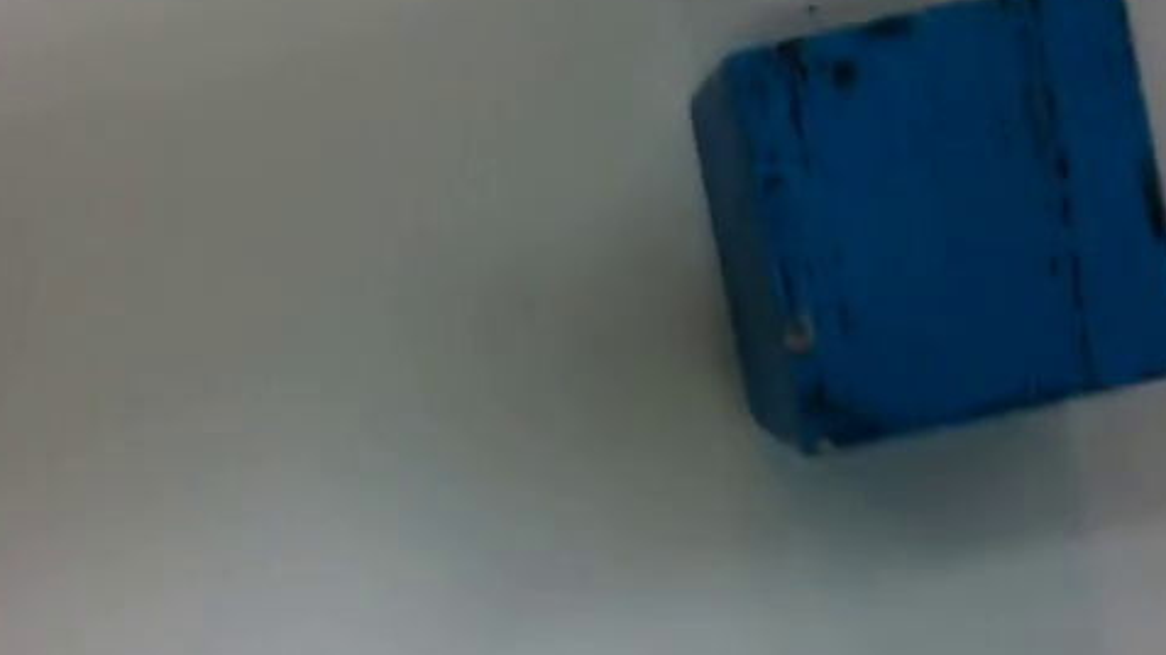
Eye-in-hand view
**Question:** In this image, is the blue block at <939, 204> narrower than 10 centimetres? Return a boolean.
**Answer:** True

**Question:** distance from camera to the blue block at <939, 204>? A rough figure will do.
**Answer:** The distance from the camera to the blue block at <939, 204> is 19 centimetres.

